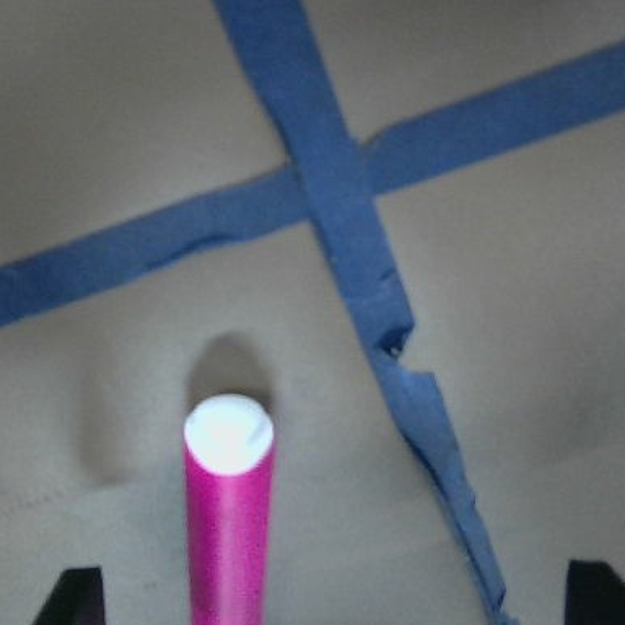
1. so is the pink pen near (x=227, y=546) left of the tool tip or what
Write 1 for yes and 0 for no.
1
